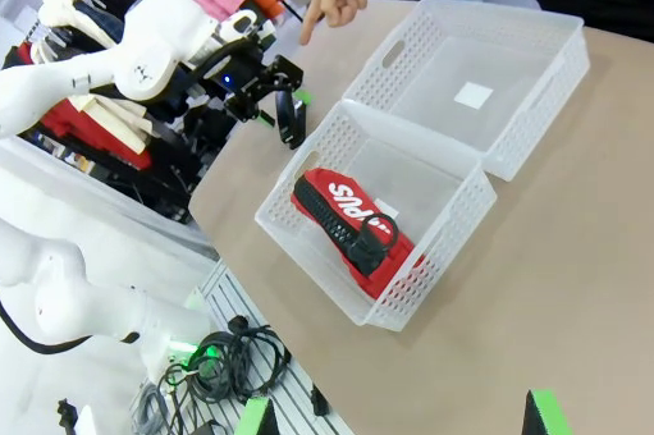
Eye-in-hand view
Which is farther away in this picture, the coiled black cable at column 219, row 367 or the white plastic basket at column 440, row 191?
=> The coiled black cable.
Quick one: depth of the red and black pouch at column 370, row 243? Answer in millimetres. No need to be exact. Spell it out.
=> Four hundred seventy-seven millimetres.
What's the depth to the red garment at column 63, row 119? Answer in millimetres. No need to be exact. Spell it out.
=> One thousand five hundred four millimetres.
